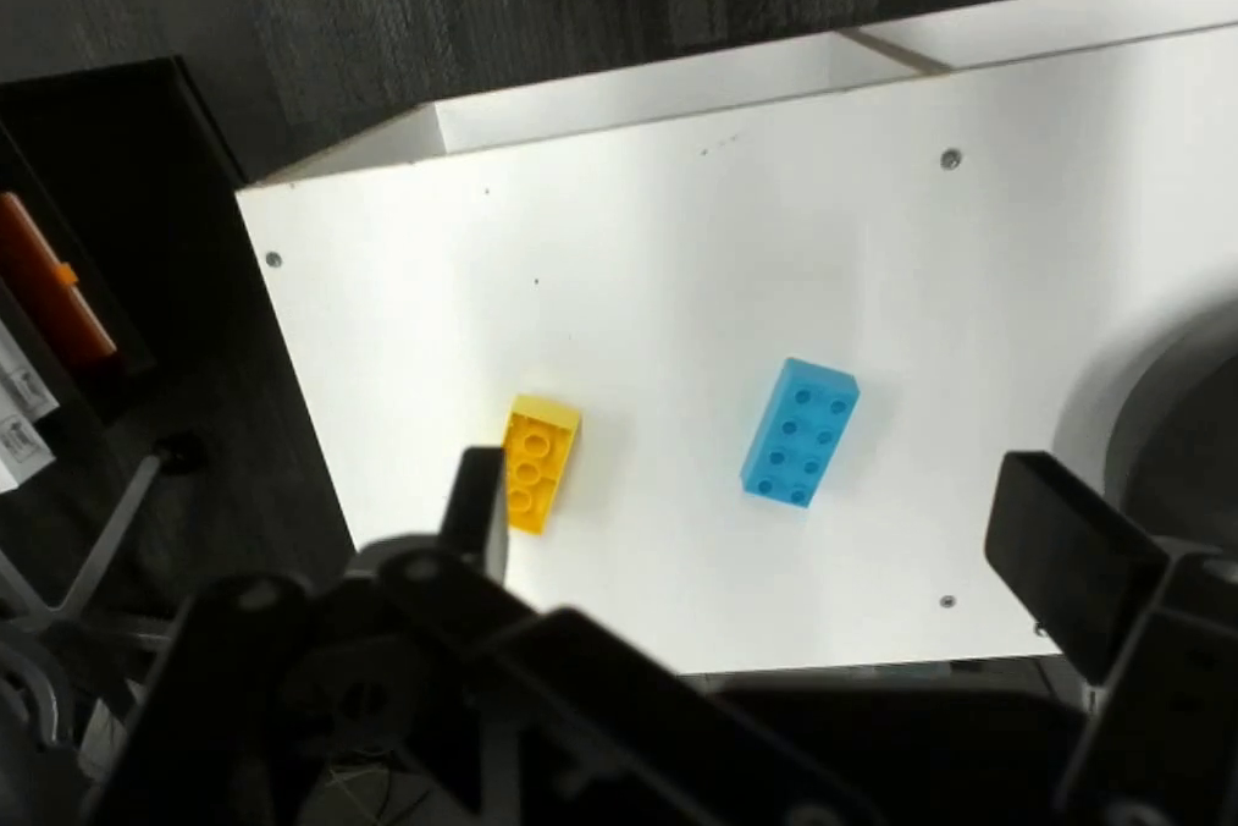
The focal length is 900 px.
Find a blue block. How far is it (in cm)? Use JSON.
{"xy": [814, 398], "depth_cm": 39.3}
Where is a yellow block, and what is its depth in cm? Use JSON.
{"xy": [543, 423], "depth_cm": 41.8}
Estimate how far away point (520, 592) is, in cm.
48.7
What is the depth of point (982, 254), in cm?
37.7
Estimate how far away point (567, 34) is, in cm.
109.9
